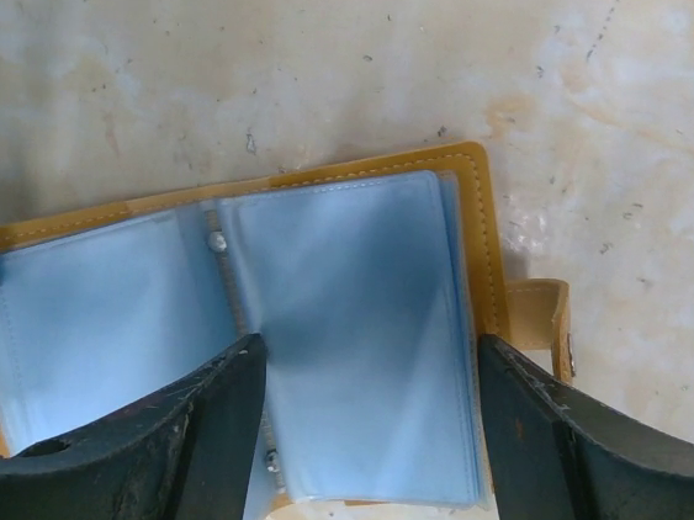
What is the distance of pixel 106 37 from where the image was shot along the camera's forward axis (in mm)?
150

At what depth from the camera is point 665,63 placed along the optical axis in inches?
5.68

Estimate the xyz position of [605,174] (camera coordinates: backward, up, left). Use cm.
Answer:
(-15.1, 2.5, -7.6)

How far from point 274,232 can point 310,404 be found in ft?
0.164

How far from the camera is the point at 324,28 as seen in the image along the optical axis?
5.77 inches

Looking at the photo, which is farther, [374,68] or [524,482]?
[374,68]

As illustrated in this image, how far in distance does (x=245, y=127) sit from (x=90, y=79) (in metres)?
0.044

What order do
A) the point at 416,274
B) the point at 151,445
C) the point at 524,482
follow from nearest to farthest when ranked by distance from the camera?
the point at 151,445 → the point at 524,482 → the point at 416,274

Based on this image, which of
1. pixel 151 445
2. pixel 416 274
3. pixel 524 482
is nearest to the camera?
pixel 151 445

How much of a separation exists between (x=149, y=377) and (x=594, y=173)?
138 millimetres

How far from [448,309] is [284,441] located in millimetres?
63

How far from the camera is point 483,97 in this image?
0.148 m

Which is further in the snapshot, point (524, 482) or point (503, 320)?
point (503, 320)

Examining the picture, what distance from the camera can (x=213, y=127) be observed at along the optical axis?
15.3 cm

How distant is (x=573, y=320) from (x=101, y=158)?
147 mm

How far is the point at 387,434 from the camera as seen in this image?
0.149m

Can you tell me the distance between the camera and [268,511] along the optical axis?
0.167 metres

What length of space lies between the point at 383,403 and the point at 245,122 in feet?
0.287

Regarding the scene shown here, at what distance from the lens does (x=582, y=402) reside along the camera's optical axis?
92 millimetres

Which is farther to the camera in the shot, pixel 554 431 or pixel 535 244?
pixel 535 244

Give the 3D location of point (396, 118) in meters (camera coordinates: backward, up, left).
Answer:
(-0.151, 0.040, -0.014)

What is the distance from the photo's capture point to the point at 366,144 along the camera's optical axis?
15.2cm

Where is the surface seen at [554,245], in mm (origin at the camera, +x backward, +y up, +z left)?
(-156, 4, -62)
